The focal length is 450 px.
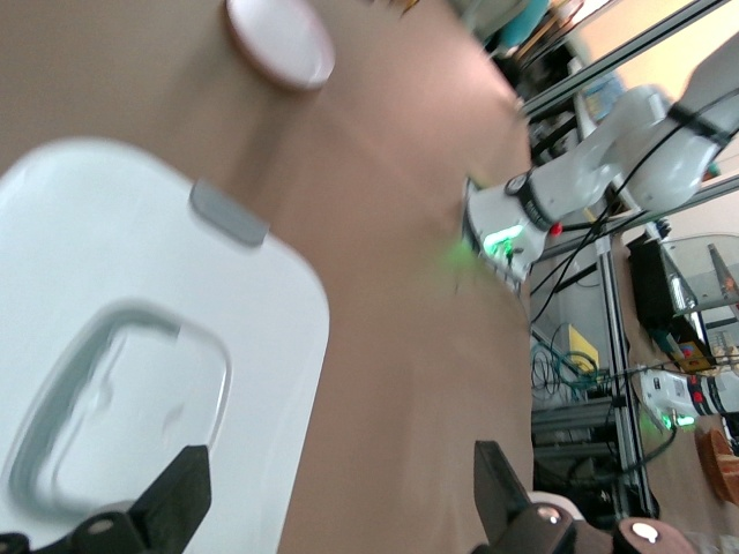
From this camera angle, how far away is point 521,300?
3.337ft

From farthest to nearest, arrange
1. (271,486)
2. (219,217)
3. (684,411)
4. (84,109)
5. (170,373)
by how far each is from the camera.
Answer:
(684,411), (84,109), (219,217), (271,486), (170,373)

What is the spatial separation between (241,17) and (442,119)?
0.536 meters

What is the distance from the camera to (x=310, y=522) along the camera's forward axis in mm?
483

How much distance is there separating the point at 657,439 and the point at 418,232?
1.148 metres

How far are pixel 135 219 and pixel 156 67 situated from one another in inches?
13.41

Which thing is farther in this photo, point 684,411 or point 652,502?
point 684,411

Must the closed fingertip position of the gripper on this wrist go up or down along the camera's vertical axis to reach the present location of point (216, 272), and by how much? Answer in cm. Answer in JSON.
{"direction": "up", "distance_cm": 6.9}

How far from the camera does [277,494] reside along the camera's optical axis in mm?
302

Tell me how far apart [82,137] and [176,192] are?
0.683 feet

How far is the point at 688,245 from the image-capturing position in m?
1.757

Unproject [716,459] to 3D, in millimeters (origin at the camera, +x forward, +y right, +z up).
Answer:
(1593, 1232, -638)

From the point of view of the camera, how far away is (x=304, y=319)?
36.2cm

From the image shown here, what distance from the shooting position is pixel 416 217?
82.6 centimetres

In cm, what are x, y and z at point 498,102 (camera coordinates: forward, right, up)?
(136.8, 38.4, 55.3)

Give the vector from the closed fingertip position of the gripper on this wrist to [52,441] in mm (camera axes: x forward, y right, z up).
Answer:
(65, -155, -20)

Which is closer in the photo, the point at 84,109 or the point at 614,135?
the point at 84,109

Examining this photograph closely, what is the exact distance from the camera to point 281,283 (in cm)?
35.7

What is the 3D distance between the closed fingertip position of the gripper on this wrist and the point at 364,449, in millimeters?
430

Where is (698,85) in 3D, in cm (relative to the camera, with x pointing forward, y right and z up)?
(63.4, 46.4, 28.0)

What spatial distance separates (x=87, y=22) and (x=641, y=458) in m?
1.545

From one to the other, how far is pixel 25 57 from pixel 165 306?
0.338m

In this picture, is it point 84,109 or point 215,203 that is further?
point 84,109

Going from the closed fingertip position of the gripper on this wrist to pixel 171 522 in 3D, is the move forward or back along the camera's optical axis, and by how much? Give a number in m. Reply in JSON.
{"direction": "back", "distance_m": 0.042}

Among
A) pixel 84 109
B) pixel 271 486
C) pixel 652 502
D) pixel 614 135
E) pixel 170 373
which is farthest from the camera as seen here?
pixel 652 502

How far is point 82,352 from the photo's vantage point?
0.820 ft

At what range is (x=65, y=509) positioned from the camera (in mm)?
224
